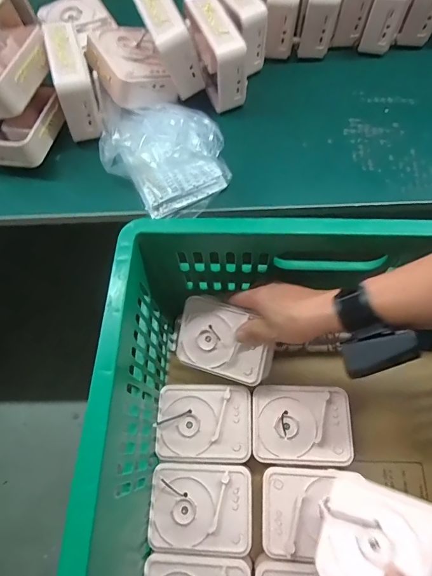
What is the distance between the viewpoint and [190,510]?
1.540 ft

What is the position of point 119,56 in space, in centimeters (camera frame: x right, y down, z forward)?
(-13.0, -31.2, 51.2)

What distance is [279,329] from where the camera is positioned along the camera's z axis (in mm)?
427

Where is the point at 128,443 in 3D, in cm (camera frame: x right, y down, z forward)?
(-9.1, 16.1, 39.5)

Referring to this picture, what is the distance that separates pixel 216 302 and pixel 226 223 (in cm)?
13.5

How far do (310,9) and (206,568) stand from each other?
720 millimetres

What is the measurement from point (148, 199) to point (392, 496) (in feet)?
1.404

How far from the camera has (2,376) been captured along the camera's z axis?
3.413ft

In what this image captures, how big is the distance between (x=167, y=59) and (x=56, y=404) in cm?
97.7

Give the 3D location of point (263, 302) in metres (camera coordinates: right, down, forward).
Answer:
(0.054, 0.016, 0.435)

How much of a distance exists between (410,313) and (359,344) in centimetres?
5.5

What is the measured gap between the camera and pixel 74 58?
47.1 cm

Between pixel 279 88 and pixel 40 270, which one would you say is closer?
pixel 279 88

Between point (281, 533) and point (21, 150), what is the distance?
56.7 cm

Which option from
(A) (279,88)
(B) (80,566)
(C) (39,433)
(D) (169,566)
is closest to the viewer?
(B) (80,566)

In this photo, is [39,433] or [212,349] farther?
[39,433]

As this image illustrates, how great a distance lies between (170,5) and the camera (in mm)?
479

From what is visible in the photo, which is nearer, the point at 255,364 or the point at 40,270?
the point at 255,364

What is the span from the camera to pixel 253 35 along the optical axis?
511 millimetres

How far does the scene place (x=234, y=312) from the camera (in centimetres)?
49.4

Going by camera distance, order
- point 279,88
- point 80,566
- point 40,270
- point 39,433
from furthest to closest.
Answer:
point 39,433, point 40,270, point 279,88, point 80,566

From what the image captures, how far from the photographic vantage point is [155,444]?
50.1 cm

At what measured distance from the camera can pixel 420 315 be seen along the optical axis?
35.5cm
